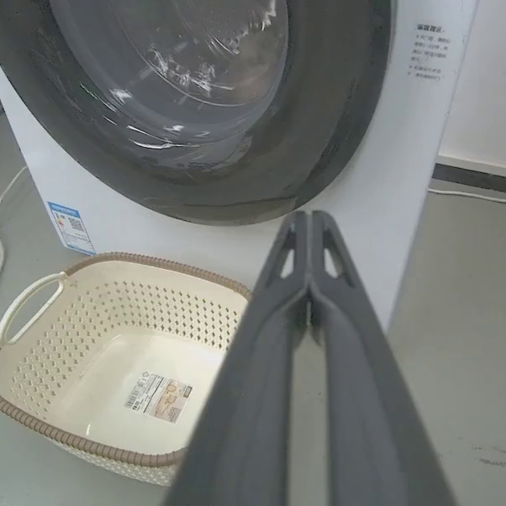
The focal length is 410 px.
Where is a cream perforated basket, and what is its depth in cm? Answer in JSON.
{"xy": [97, 374], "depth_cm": 59.7}
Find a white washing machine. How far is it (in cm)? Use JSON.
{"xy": [221, 38], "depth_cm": 45.8}
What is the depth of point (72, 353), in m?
0.58
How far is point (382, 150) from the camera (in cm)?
42.3
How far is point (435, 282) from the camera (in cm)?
76.7
